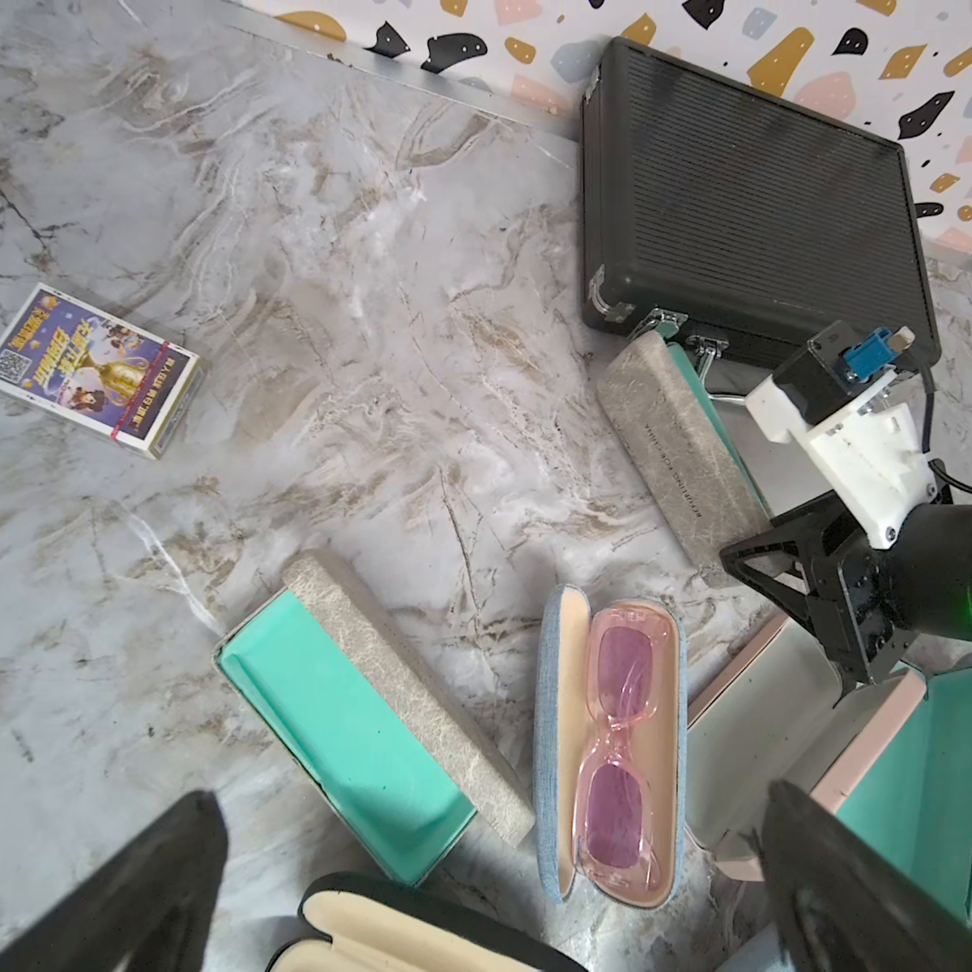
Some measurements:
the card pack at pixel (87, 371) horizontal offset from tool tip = left by 217 mm
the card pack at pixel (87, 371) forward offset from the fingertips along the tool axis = 232 mm
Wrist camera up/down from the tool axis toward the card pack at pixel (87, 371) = up
